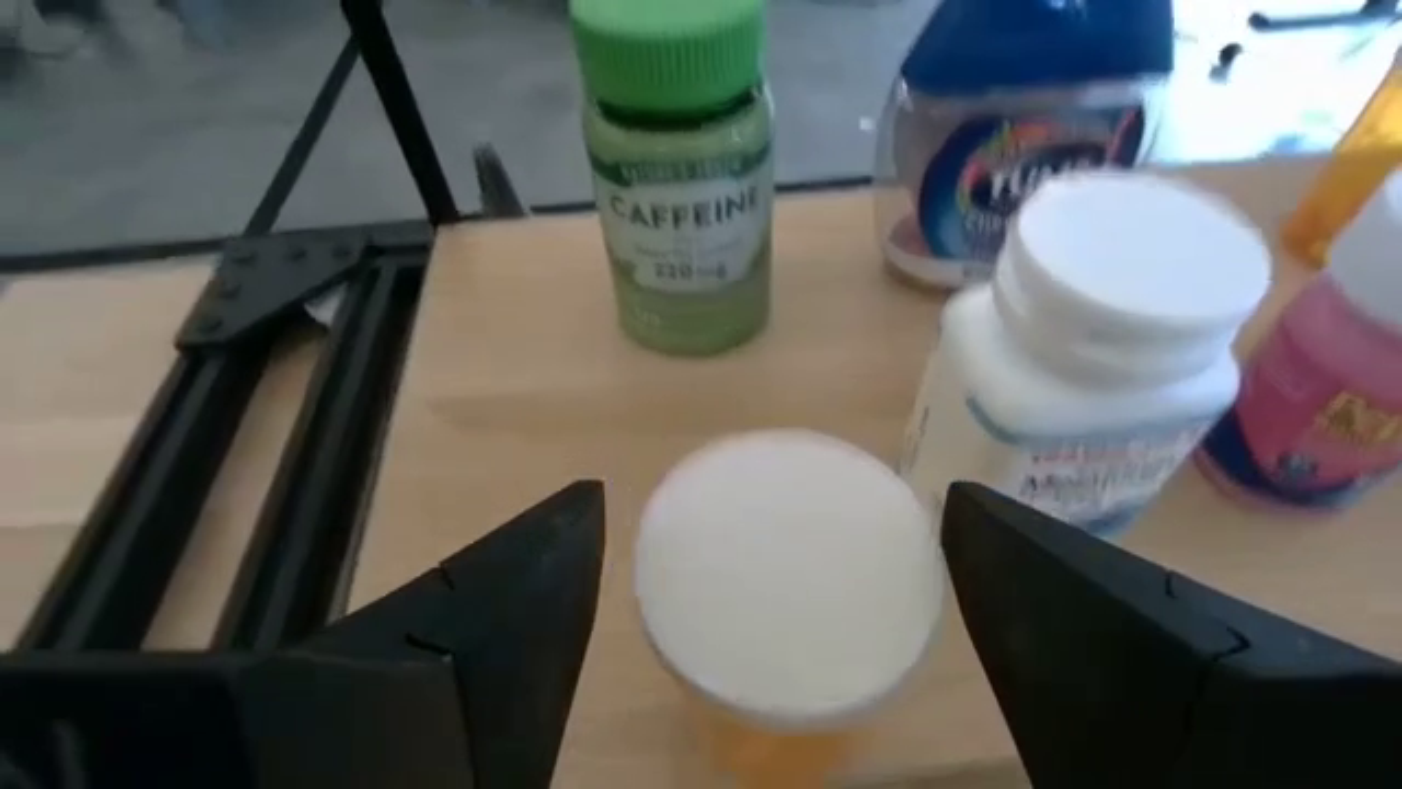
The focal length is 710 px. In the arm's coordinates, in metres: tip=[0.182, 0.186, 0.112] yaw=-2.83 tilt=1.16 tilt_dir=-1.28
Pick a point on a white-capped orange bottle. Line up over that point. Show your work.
White-capped orange bottle: pixel (787, 575)
Spot straight below the gripper: (772, 524)
Gap right in the image ≈ 0.001 m
Gap up in the image ≈ -0.011 m
Image right, in the arm's axes = (cos(yaw), sin(yaw)) = (cos(-2.83), sin(-2.83)) = (-0.952, -0.307)
Image up, in the arm's axes = (-sin(yaw), cos(yaw)) = (0.307, -0.952)
Move = gap right * image right + gap up * image up = 0.001 * (-0.952, -0.307) + (-0.011) * (0.307, -0.952) = (-0.004, 0.010) m
Target = tip + move = (0.182, 0.186) + (-0.004, 0.010) = (0.178, 0.196) m
Length of the move = sqrt((-0.004)^2 + 0.010^2) = 0.011 m
Lined up before the move (within 0.02 m)? 0.011 < 0.02, so yes
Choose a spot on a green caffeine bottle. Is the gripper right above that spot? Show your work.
Green caffeine bottle: pixel (677, 163)
Spot straight below the gripper: (772, 524)
Gap right in the image ≈ -0.019 m
Gap up in the image ≈ 0.086 m
Image right, in the arm's axes = (cos(yaw), sin(yaw)) = (cos(-2.83), sin(-2.83)) = (-0.952, -0.307)
Image up, in the arm's axes = (-sin(yaw), cos(yaw)) = (0.307, -0.952)
Move = gap right * image right + gap up * image up = -0.019 * (-0.952, -0.307) + 0.086 * (0.307, -0.952) = (0.044, -0.076) m
Target = tip + move = (0.182, 0.186) + (0.044, -0.076) = (0.226, 0.110) m
Length of the move = sqrt(0.044^2 + (-0.076)^2) = 0.088 m
Lined up (within 0.02 m)? 0.088 >= 0.02, so no
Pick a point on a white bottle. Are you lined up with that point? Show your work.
White bottle: pixel (1096, 349)
Spot straight below the gripper: (772, 524)
Gap right in the image ≈ 0.051 m
Gap up in the image ≈ 0.020 m
Image right, in the arm's axes = (cos(yaw), sin(yaw)) = (cos(-2.83), sin(-2.83)) = (-0.952, -0.307)
Image up, in the arm's axes = (-sin(yaw), cos(yaw)) = (0.307, -0.952)
Move = gap right * image right + gap up * image up = 0.051 * (-0.952, -0.307) + 0.020 * (0.307, -0.952) = (-0.042, -0.035) m
Target = tip + move = (0.182, 0.186) + (-0.042, -0.035) = (0.140, 0.151) m
Length of the move = sqrt((-0.042)^2 + (-0.035)^2) = 0.055 m
Lined up (within 0.02 m)? 0.055 >= 0.02, so no
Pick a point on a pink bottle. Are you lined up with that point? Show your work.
Pink bottle: pixel (1326, 375)
Spot straight below the gripper: (772, 524)
Gap right in the image ≈ 0.118 m
Gap up in the image ≈ 0.042 m
Image right, in the arm's axes = (cos(yaw), sin(yaw)) = (cos(-2.83), sin(-2.83)) = (-0.952, -0.307)
Image up, in the arm's axes = (-sin(yaw), cos(yaw)) = (0.307, -0.952)
Move = gap right * image right + gap up * image up = 0.118 * (-0.952, -0.307) + 0.042 * (0.307, -0.952) = (-0.099, -0.076) m
Target = tip + move = (0.182, 0.186) + (-0.099, -0.076) = (0.083, 0.110) m
Length of the move = sqrt((-0.099)^2 + (-0.076)^2) = 0.125 m
Lined up (within 0.02 m)? 0.125 >= 0.02, so no
